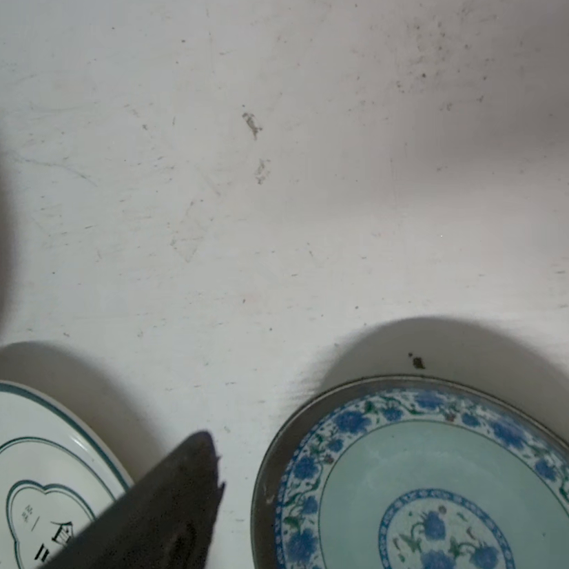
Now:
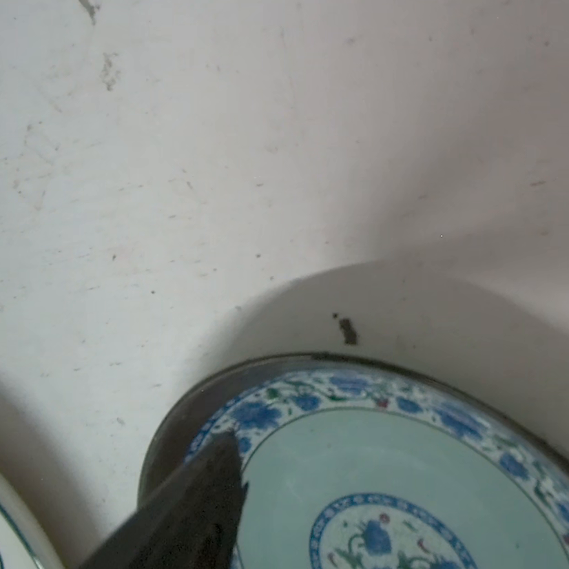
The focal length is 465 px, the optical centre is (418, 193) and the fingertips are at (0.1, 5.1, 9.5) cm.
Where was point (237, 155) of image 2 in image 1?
[349, 236]
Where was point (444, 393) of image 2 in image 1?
[501, 410]
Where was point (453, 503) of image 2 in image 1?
[497, 498]
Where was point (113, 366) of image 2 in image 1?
[228, 384]
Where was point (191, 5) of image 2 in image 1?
[329, 135]
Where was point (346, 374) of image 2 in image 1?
[428, 393]
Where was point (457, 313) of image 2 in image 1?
[500, 357]
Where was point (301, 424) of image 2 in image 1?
[384, 431]
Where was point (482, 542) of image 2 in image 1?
[517, 531]
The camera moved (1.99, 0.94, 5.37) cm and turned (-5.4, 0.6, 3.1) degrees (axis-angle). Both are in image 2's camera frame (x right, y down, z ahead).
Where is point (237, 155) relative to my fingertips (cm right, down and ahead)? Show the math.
Same point in image 1: (349, 236)
Lens distortion: small
With the camera's turn undone = (349, 236) rotated by (5.4, -0.6, -3.1) degrees = (346, 196)
Disparity in x = 346 − 237 = 109 px
Pixels from centre = 346 − 418 = -72 px
Depth = (focal length × move right − pixels from centre × move ahead) ÷ disparity = (465 × 1.99 − (-72) × 5.37) ÷ 109 = (925.35 − (-386.64)) ÷ 109 = 1311.99 ÷ 109 = 12.0 cm
Right of the camera = (x − centre x) × depth ÷ focal length = (237 − 418) × 12.0 ÷ 465 = -4.7 cm
Down from the camera = (y − centre y) × depth ÷ focal length = (155 − 193) × 12.0 ÷ 465 = -1.0 cm
Offset = (right, down, depth) − fingertips = (-4.7, -1.0, 12.0) − (0.1, 5.1, 9.5) = (-4.8, -6.1, 2.5) cm
Would the fingertips close on that exact spot? no
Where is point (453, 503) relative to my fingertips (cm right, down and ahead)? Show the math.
Same point in image 1: (497, 498)
Lens distortion: small
With the camera's turn undone = (497, 498) rotated by (5.4, -0.6, -3.1) degrees = (502, 434)
Disparity in y = 434 − 503 = -69 px
Pixels from centre = 434 − 193 = 241 px
Depth = (focal length × move down − pixels from centre × move ahead) ÷ disparity = (465 × 0.94 − 241 × 5.37) ÷ (-69) = (437.1 − 1294.17) ÷ (-69) = -857.07 ÷ (-69) = 12.4 cm
Right of the camera ≈ 0.9 cm
Down from the camera ≈ 7.7 cm
Offset = (right, down, depth) − fingertips = (0.9, 7.7, 12.4) − (0.1, 5.1, 9.5) = (0.8, 2.6, 2.9) cm
Would the fingertips close on that exact spot? no
